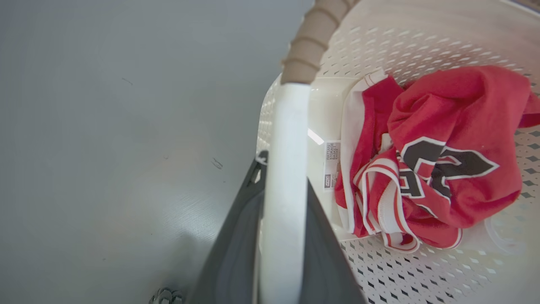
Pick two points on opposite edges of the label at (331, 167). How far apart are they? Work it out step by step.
Physical span ≈ 5.2 cm
Endpoints: (330, 191), (333, 140)
Span in the image = √((333 − 330)² + (191 − 140)²) = 51 px
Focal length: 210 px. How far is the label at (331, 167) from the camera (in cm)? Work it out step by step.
Distance from the camera = focal length × physical span / span in the image = 210 × 5.2 / 51 = 21.4 cm
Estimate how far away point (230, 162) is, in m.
0.21
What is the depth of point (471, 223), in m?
0.15
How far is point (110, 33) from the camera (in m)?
0.17
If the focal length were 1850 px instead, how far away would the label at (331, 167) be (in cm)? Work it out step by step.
Distance from the camera = focal length × physical span / span in the image = 1850 × 5.2 / 51 = 188.6 cm
